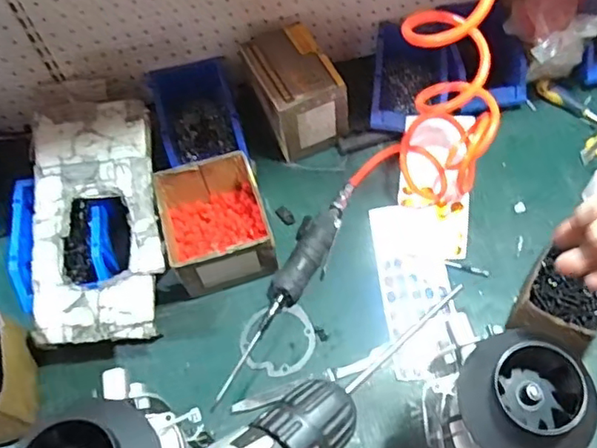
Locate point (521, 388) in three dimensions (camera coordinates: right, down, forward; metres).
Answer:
(0.172, 0.127, 0.433)

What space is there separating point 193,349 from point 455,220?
1.392ft

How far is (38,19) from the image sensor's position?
849mm

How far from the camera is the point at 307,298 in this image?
0.827 metres

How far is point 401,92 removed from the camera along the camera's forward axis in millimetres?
1005

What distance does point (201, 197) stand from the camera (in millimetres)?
900

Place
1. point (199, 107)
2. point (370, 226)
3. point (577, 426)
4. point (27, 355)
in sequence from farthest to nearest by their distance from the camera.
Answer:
1. point (199, 107)
2. point (370, 226)
3. point (27, 355)
4. point (577, 426)

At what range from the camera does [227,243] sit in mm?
854

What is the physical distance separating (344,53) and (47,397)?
700mm

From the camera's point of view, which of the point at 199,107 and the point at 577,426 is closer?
the point at 577,426

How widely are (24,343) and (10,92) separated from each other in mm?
397

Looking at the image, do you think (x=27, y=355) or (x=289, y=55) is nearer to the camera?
(x=27, y=355)

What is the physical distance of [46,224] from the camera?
2.640 ft

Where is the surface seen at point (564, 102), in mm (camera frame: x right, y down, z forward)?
(445, -204, 951)

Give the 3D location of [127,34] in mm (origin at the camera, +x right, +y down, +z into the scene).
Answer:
(-244, -274, 898)

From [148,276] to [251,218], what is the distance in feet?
0.565

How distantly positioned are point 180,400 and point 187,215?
0.270m

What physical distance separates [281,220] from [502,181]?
1.151 ft

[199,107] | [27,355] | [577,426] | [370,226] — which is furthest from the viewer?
[199,107]

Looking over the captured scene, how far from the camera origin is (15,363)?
0.742 metres

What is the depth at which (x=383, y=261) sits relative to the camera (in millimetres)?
843

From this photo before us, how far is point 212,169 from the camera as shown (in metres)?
0.852
